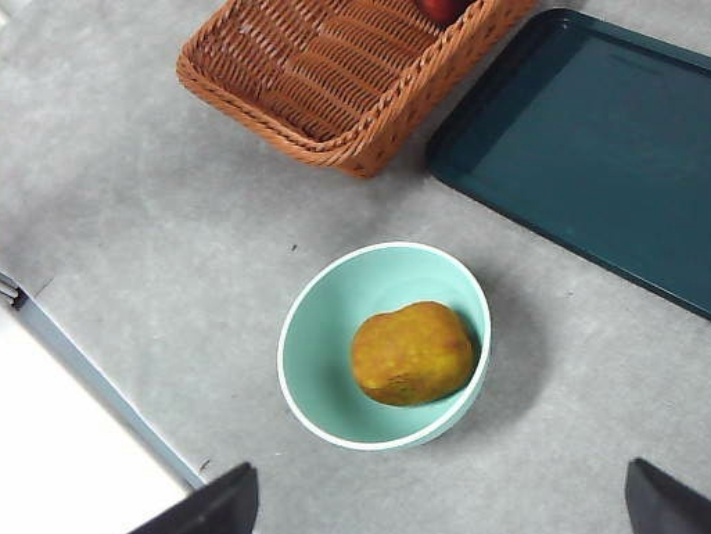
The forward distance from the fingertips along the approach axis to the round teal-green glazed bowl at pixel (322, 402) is 213 mm.
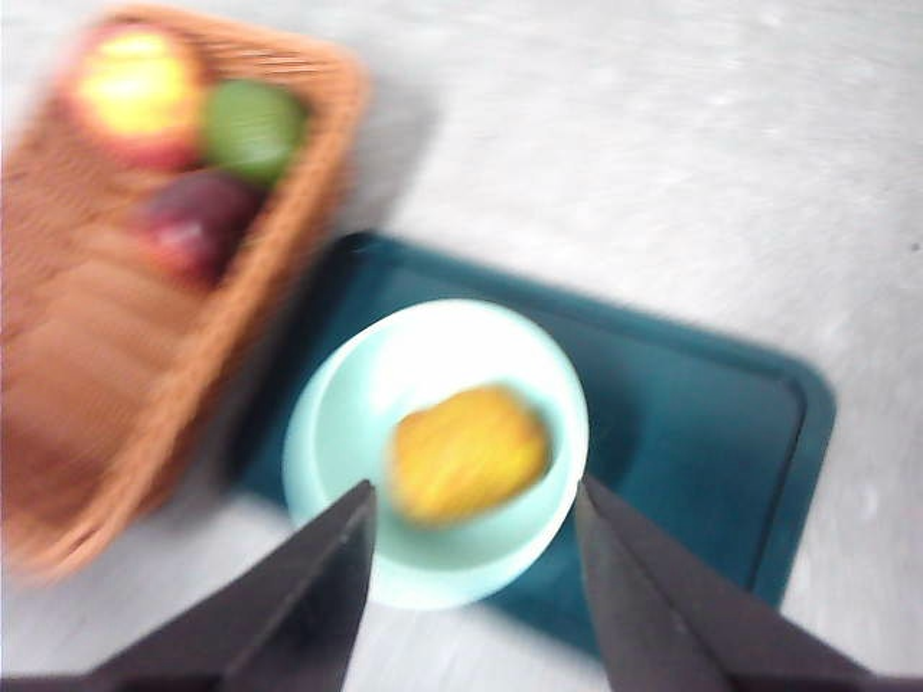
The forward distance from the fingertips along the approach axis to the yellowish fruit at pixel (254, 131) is 246 mm.
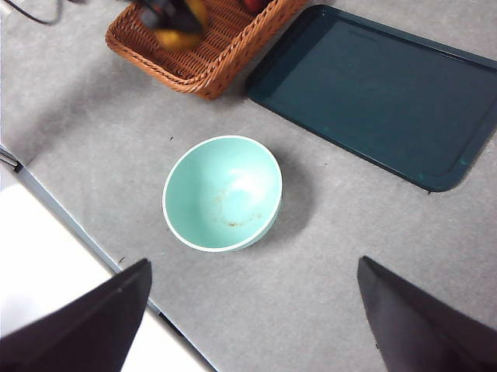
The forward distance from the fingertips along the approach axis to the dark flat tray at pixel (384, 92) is 296 mm.
